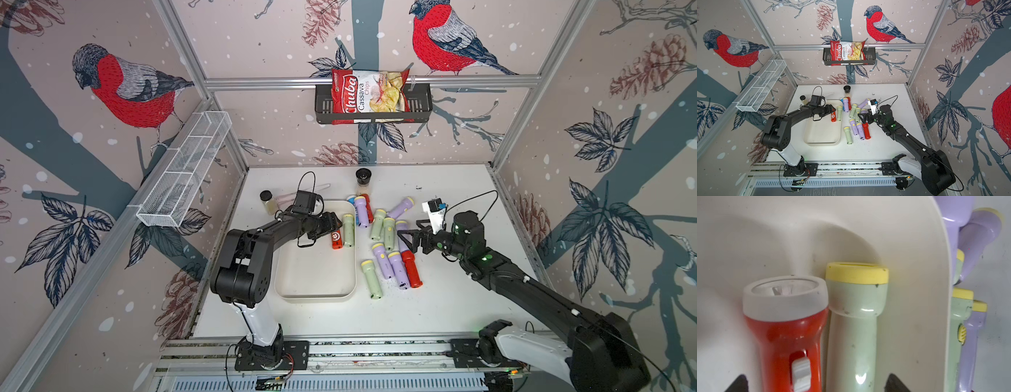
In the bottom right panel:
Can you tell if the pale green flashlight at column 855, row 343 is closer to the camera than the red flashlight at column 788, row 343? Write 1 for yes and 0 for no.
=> 0
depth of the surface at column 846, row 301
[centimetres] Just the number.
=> 13.4
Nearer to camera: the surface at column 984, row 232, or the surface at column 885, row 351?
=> surface at column 885, row 351
